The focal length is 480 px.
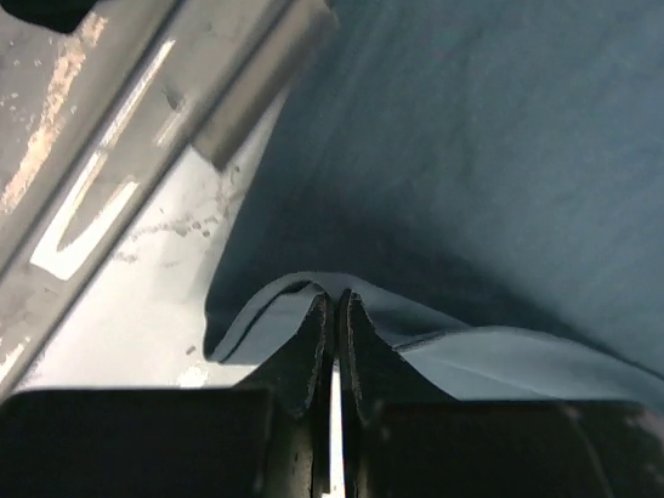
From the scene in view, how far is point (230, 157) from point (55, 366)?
0.123m

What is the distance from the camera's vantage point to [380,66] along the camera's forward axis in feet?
0.600

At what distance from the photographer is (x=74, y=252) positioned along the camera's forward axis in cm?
18.9

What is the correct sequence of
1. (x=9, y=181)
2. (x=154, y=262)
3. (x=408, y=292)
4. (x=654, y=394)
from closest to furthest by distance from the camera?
(x=9, y=181) < (x=154, y=262) < (x=408, y=292) < (x=654, y=394)

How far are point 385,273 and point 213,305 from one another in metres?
0.081

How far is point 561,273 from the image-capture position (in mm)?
257

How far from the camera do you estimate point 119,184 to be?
7.12 inches

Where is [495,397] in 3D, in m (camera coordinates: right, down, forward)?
(0.101, 0.091, 0.290)

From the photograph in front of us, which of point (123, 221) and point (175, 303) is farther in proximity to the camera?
point (175, 303)

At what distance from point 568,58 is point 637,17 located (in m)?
0.034

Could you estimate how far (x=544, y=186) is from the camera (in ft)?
0.745

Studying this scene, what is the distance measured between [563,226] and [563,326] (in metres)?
0.070

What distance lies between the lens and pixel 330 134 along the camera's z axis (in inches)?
7.51

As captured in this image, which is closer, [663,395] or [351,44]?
[351,44]

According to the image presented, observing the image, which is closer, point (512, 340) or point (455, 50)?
point (455, 50)

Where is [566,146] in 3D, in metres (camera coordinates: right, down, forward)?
(0.110, -0.048, 0.220)

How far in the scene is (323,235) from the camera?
0.698 feet

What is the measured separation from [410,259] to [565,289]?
101mm

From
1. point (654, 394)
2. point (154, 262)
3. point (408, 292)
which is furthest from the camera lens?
point (654, 394)

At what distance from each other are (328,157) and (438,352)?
118mm

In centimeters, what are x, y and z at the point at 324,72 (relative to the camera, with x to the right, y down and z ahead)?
(-0.3, -6.7, 17.9)

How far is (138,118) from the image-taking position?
171mm

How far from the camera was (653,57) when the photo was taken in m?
0.209
